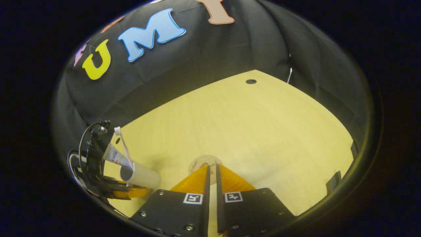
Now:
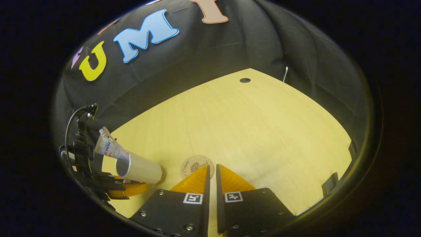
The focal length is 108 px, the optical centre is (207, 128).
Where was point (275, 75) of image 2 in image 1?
[280, 76]
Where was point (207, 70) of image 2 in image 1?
[213, 71]
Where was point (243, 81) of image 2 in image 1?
[249, 83]
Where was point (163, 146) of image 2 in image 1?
[170, 146]
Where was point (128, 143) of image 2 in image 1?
[133, 142]
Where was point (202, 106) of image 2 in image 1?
[209, 107]
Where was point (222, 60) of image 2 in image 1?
[228, 61]
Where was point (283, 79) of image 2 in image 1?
[287, 81]
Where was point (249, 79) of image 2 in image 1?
[255, 81]
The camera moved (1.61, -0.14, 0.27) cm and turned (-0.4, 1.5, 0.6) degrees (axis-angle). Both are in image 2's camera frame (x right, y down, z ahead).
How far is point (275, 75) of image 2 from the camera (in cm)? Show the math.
In image 1: (280, 76)
Lens distortion: too large to triangulate
Depth ≈ 52.2 cm
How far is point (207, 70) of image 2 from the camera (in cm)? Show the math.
In image 1: (213, 71)
Lens distortion: too large to triangulate
Depth ≈ 51.6 cm
